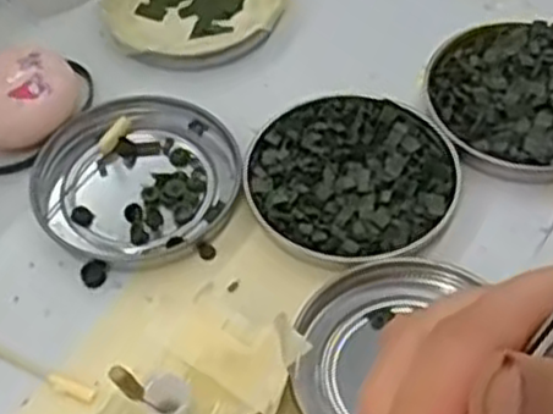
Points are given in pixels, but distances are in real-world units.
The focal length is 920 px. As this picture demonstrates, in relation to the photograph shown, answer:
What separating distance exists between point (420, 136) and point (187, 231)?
3.81 inches

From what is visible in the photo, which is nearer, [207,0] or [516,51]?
[516,51]

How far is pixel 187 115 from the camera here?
376 mm

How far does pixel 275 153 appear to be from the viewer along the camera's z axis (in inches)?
13.92

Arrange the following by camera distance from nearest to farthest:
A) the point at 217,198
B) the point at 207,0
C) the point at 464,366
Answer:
the point at 464,366 < the point at 217,198 < the point at 207,0

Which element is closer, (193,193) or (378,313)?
(378,313)

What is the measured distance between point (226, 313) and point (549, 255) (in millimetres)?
126

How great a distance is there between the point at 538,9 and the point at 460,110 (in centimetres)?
7.6

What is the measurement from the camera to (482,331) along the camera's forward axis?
0.18 metres

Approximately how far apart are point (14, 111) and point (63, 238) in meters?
0.06

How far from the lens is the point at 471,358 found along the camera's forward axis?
0.17 m

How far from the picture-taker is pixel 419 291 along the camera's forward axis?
32.1 cm

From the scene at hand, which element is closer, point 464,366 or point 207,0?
point 464,366

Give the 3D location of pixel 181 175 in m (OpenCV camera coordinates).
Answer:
(-0.037, -0.012, 0.359)

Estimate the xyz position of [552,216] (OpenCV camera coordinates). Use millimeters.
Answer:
(102, 4, 347)

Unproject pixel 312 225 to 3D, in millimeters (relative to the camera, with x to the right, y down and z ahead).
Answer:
(13, 7, 334)

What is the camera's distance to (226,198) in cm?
35.4

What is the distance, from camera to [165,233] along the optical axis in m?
0.34

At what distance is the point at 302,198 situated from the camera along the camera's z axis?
13.50 inches

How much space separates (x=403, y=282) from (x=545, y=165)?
76 mm

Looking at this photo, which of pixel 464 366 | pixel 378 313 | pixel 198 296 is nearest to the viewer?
pixel 464 366

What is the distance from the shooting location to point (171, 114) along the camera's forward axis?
1.236 feet

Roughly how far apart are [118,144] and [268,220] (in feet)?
0.25
